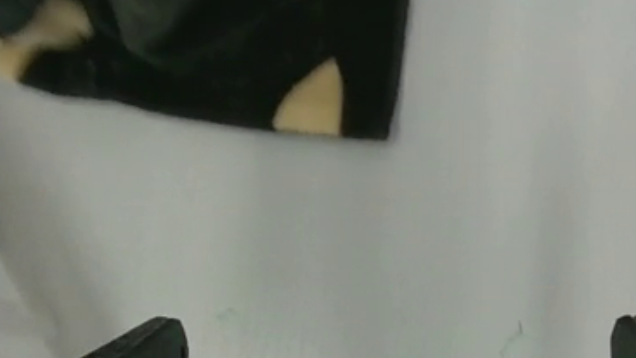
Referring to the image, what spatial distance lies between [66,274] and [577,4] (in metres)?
0.286

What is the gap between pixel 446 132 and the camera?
359 millimetres

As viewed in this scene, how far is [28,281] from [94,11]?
13.9cm

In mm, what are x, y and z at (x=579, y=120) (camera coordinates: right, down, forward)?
(123, -28, 344)

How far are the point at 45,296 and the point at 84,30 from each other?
13.5 cm

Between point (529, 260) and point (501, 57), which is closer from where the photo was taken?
point (529, 260)

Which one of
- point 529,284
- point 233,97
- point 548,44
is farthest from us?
point 233,97

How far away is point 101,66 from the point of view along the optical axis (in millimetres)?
395

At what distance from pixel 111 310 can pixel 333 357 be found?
4.50 inches

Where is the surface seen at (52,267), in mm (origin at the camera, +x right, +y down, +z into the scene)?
(-132, 45, 391)

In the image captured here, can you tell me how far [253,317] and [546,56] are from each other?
0.188m

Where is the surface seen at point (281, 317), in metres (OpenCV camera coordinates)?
(-0.016, 0.066, 0.355)

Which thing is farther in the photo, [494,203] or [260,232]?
[260,232]

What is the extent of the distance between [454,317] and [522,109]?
104mm

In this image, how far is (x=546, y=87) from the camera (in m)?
0.352

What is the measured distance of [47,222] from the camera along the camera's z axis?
15.69 inches

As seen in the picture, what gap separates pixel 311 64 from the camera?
0.377m

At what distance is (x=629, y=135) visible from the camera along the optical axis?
33.6 centimetres

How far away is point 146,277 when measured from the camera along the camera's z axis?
37.7 cm

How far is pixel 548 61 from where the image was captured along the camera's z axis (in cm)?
35.5

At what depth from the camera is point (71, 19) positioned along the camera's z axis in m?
0.393

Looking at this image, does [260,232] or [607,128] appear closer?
[607,128]

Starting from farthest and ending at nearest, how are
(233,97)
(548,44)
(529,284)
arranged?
(233,97) → (548,44) → (529,284)
